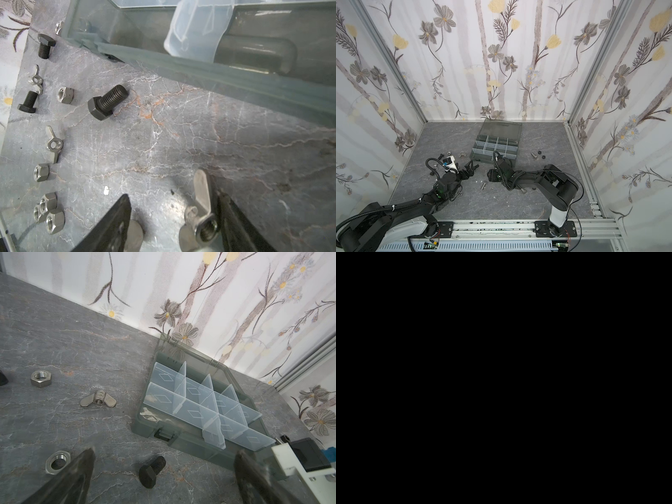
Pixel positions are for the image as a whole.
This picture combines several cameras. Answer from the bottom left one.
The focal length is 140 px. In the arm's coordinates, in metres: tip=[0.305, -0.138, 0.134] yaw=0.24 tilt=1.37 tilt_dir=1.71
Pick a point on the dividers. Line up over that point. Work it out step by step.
Dividers: at (194, 413)
Going straight down, the gripper lands at: (116, 502)
Gap right in the picture ≈ 0.112 m
Gap up in the picture ≈ 0.129 m
Picture right, in the arm's axes = (cos(yaw), sin(yaw)) = (cos(0.24), sin(0.24)) = (0.971, 0.238)
Picture up, in the arm's axes = (-sin(yaw), cos(yaw)) = (-0.238, 0.971)
Move = gap right × picture right + gap up × picture up = 0.112 × (0.971, 0.238) + 0.129 × (-0.238, 0.971) = (0.078, 0.152) m
New position = tip + move = (0.305, -0.138) + (0.078, 0.152) = (0.383, 0.014) m
Length of the move = √(0.078² + 0.152²) = 0.171 m
Lined up before moving (within 0.02 m)? 0.171 ≥ 0.02, so no
